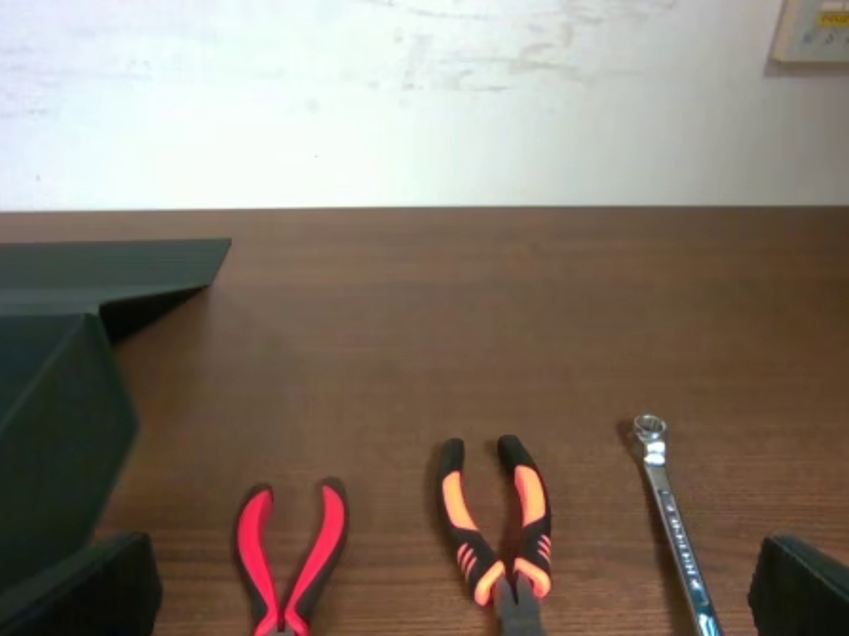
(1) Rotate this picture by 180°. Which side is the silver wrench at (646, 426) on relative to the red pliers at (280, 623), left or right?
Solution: left
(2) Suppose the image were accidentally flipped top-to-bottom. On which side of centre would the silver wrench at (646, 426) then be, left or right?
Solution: right
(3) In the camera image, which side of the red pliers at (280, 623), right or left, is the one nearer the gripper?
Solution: right
